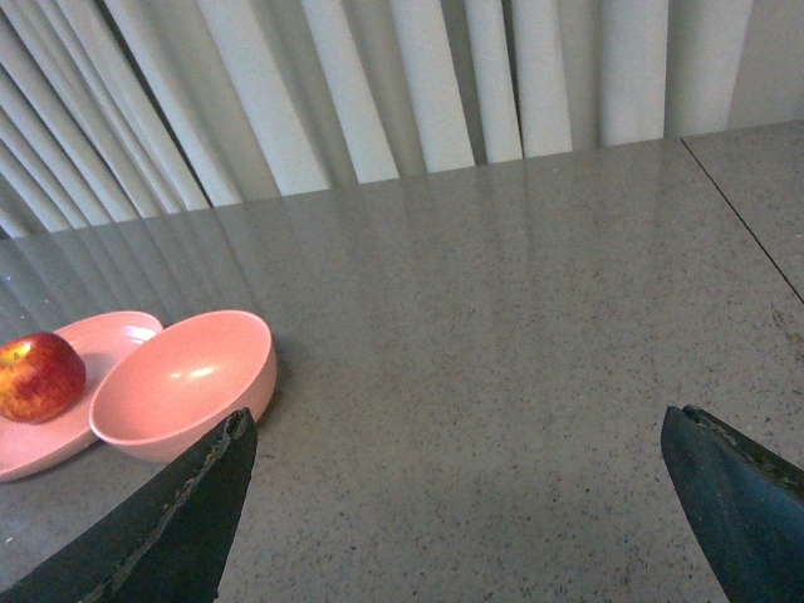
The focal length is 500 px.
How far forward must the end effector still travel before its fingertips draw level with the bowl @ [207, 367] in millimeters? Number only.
269

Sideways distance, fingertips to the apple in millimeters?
left 311

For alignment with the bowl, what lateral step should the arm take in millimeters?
left 177

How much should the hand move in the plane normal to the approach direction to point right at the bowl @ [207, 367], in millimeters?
left 177; down 190

